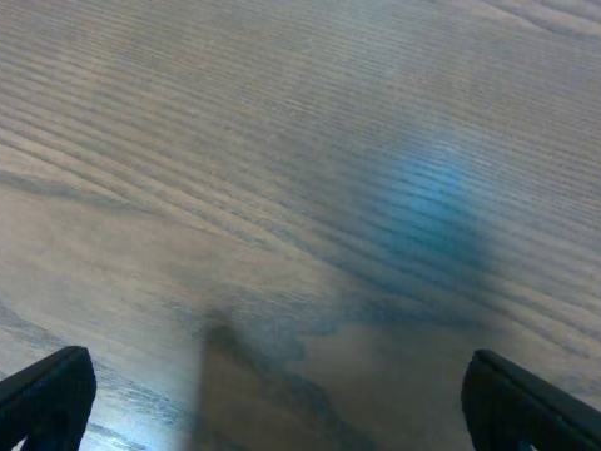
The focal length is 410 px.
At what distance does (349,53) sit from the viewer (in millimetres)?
222

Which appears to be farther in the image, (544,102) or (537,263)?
(544,102)

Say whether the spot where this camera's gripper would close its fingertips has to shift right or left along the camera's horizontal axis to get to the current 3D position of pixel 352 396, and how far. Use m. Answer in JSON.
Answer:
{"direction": "right", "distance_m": 0.026}

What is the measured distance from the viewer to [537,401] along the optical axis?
7.2cm

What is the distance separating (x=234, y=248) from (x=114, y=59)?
12.7cm

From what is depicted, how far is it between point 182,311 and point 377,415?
0.276 feet

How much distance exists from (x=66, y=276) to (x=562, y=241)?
214 mm

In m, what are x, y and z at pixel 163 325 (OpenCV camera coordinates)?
(-0.055, 0.040, 0.158)

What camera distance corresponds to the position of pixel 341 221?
0.181 meters

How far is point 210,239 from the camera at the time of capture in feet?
0.569

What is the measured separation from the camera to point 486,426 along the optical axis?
0.290 feet

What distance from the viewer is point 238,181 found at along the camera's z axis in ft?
0.610

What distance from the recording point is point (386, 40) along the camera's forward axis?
0.746 feet

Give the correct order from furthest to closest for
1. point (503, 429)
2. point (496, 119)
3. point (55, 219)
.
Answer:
1. point (496, 119)
2. point (55, 219)
3. point (503, 429)

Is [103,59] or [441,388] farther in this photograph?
[103,59]

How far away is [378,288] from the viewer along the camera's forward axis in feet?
0.558

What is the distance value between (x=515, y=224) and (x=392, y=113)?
0.254ft

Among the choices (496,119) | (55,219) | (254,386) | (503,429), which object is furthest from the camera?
(496,119)

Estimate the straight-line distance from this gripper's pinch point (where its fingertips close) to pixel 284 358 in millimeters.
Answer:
64

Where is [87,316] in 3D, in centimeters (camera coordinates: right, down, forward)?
(-8.6, 3.6, 15.7)

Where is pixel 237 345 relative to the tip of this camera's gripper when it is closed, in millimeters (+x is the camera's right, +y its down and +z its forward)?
(-18, 13, 62)

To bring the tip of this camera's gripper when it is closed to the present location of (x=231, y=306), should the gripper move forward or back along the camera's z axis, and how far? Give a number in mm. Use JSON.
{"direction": "forward", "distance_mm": 68}

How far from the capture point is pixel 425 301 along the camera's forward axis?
0.170 meters

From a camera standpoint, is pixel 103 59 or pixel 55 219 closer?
pixel 55 219

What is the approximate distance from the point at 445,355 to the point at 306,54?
0.535ft

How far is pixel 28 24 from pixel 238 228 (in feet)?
0.573

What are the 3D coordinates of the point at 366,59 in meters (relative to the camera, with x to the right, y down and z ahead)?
(0.035, -0.089, 0.221)
